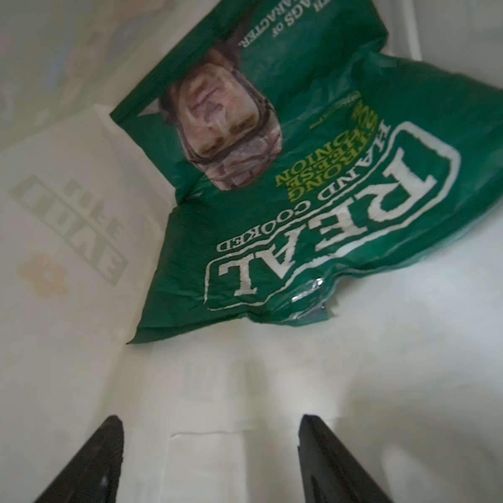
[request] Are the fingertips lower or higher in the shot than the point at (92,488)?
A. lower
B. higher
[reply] B
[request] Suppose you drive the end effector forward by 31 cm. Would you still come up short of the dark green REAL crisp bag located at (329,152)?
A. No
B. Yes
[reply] A
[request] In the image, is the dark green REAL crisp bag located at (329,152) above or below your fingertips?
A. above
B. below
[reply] A
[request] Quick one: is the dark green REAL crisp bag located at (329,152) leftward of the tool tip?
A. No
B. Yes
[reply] A
